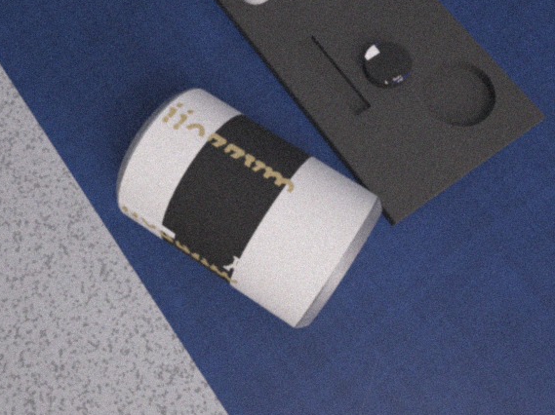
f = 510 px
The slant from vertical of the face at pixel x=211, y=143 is 81°.
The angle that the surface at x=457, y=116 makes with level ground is 0°.
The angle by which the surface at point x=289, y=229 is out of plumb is 78°.
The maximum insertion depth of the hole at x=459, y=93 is 0.3 inches.
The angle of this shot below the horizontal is 74°.
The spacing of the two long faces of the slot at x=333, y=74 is 0.4 inches.
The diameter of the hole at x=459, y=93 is 1.7 inches.
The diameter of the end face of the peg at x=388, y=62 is 1.1 inches.
